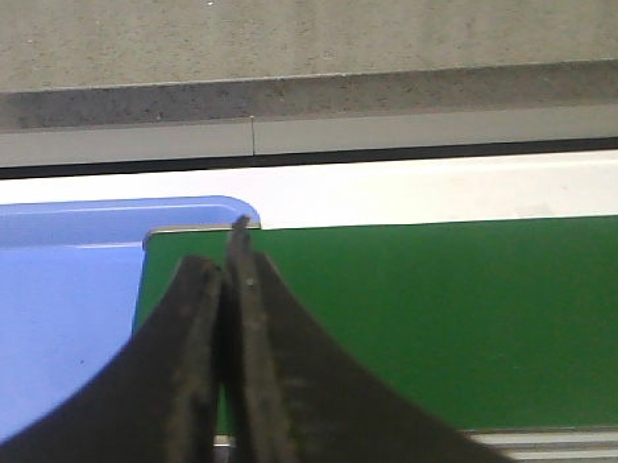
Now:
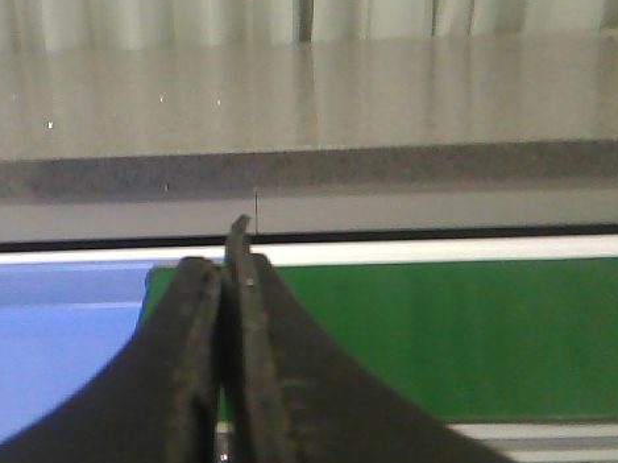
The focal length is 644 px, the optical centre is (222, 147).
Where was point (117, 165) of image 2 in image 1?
[106, 95]
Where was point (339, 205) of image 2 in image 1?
[338, 128]
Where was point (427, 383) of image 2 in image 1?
[426, 381]
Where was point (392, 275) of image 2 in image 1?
[392, 239]
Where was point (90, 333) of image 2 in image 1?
[91, 280]
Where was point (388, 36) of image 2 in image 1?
out of view
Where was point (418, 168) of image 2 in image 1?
[422, 91]
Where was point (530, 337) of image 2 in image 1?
[529, 321]
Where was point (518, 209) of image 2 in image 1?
[521, 128]
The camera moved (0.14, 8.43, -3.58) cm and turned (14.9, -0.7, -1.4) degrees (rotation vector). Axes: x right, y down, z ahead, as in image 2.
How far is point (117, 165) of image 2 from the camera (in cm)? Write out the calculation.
Match in image 1: (106, 95)
Lens distortion: small
Without the rotation = (106, 95) rotated by (-14.9, 0.7, 1.4) degrees = (112, 261)
Disparity in y = 261 − 165 = 96 px
Pixels from centre = 261 − 147 = 114 px
Depth = (focal length × move down − pixels from centre × move ahead) ÷ disparity = (644 × 8.43 − 114 × (-3.58)) ÷ 96 = (5428.92 − (-408.12)) ÷ 96 = 5837.04 ÷ 96 = 60.8 cm
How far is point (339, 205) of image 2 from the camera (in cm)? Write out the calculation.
Match in image 1: (338, 128)
Lens distortion: small
Without the rotation = (338, 128) rotated by (-14.9, 0.7, 1.4) degrees = (348, 301)
Disparity in y = 301 − 205 = 96 px
Pixels from centre = 301 − 147 = 154 px
Depth = (focal length × move down − pixels from centre × move ahead) ÷ disparity = (644 × 8.43 − 154 × (-3.58)) ÷ 96 = (5428.92 − (-551.32)) ÷ 96 = 5980.24 ÷ 96 = 62.3 cm
